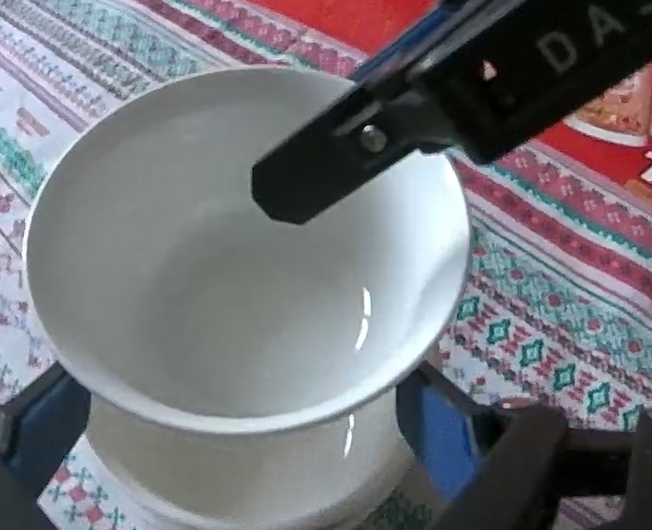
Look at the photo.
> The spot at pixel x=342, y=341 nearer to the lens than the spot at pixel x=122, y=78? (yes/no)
Yes
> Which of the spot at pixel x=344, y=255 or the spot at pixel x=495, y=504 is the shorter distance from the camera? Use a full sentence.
Of the spot at pixel x=344, y=255 and the spot at pixel x=495, y=504, nearest the camera position is the spot at pixel x=495, y=504.
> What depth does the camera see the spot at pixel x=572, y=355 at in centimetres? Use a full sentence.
The spot at pixel x=572, y=355 lies at roughly 28.3 cm from the camera.
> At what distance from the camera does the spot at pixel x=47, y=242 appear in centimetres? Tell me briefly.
The depth of the spot at pixel x=47, y=242 is 15.3 cm.
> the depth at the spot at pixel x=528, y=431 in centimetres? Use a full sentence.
Relative to the camera, the spot at pixel x=528, y=431 sits at a depth of 9.5 cm.
